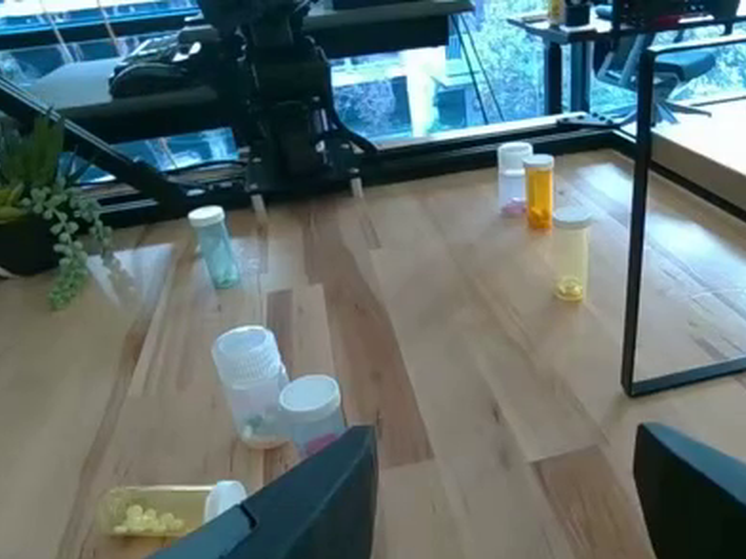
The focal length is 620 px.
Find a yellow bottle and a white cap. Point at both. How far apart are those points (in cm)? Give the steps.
Yellow bottle: pixel (541, 162), depth: about 53.2 cm
White cap: pixel (313, 392), depth: about 27.3 cm
Difference across the image: about 22.3 cm
Depth difference = 53.2 - 27.3 = 25.9 cm
Distance = sqrt(difference across the image^2 + depth difference^2) = sqrt(22.3^2 + 25.9^2) = 34.2 cm
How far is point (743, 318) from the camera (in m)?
0.41
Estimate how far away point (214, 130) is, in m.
0.99
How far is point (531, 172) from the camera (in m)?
0.54
